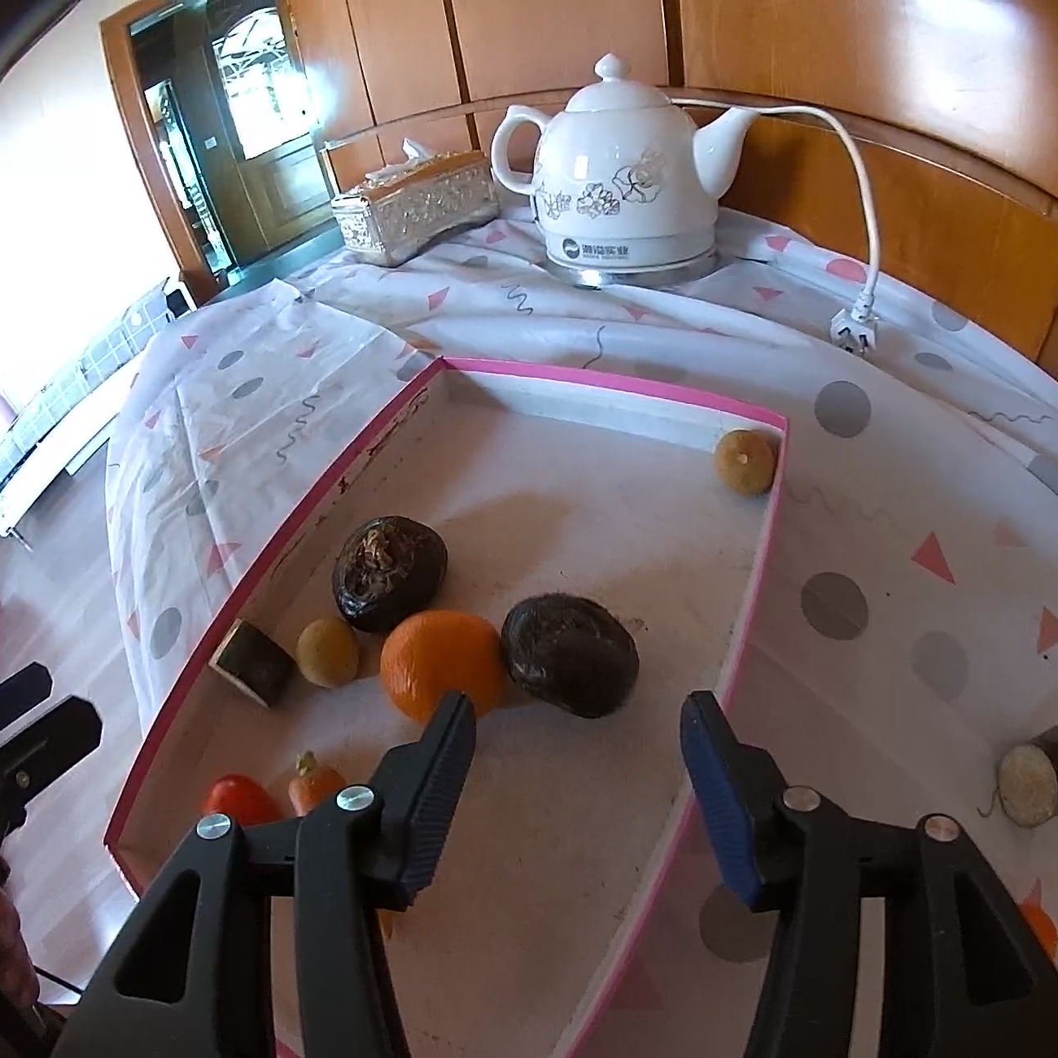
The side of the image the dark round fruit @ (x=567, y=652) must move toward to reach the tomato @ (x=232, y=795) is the left.
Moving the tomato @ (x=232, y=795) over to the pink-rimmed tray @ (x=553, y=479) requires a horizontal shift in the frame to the right.
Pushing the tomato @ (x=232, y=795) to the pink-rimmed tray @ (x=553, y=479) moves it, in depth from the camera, farther
